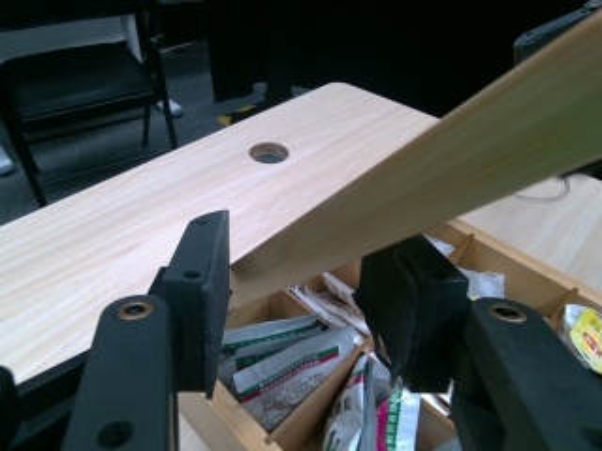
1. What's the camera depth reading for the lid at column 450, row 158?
55 mm
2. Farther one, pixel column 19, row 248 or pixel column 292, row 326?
pixel column 19, row 248
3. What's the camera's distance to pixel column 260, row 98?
1845 mm
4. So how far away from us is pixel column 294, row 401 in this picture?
220 mm
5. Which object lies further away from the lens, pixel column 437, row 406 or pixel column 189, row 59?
pixel column 189, row 59
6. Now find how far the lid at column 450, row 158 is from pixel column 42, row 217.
440 mm
